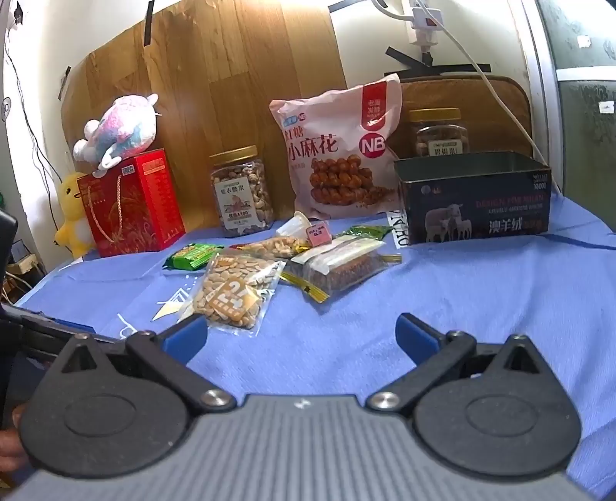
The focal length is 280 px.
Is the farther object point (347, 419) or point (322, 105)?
point (322, 105)

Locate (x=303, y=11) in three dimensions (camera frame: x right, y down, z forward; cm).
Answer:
(0.7, -44.9, 41.3)

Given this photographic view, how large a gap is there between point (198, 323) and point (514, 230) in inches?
13.95

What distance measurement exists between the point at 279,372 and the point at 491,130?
1.825ft

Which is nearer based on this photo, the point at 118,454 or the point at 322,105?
the point at 118,454

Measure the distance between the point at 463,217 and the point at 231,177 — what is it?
0.376m

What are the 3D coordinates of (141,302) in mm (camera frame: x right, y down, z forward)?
(-202, 71, 322)

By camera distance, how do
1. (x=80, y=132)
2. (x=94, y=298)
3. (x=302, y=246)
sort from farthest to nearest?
(x=80, y=132), (x=94, y=298), (x=302, y=246)

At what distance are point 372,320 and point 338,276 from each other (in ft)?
0.189

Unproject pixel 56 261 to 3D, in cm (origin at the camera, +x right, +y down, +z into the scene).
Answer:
(-73.1, 4.2, 62.9)

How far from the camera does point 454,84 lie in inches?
16.31

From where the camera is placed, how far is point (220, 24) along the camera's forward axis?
0.433 m

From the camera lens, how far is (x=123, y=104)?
44.3cm

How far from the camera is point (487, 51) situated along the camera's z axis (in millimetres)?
383

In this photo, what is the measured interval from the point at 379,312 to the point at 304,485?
207 millimetres

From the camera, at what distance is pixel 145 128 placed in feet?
1.569

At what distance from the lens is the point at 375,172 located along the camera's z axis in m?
0.432

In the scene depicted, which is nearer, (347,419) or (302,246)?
(347,419)

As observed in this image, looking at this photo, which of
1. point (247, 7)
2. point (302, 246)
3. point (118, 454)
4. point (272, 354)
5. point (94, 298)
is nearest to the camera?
point (118, 454)

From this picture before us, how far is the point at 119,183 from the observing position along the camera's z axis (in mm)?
477

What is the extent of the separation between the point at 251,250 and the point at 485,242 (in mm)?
280

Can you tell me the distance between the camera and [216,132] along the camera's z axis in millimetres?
543

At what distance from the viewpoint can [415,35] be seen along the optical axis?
377mm
